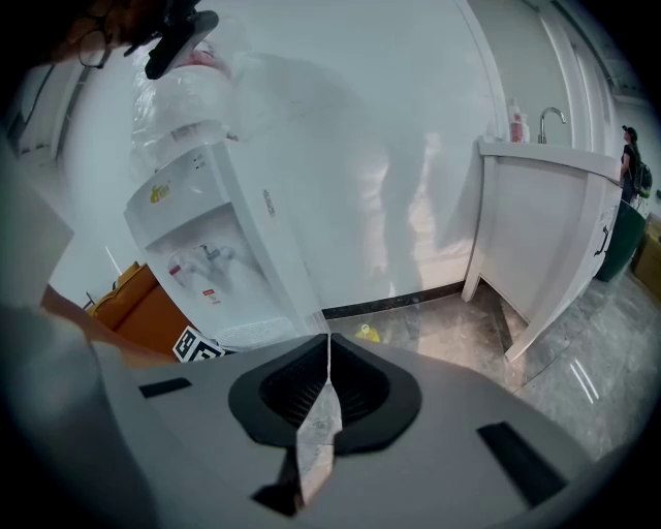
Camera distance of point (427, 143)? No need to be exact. roughly 41 cm
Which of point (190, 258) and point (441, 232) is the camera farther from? point (441, 232)
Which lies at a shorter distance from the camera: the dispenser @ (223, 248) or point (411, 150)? the dispenser @ (223, 248)
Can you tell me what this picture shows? A wide-angle view from a gripper shows a white water dispenser against a white wall, with a sink counter on the right and a person with a backpack in the background.
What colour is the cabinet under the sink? The cabinet is white.
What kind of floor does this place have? The floor is made of shiny grey tiles.
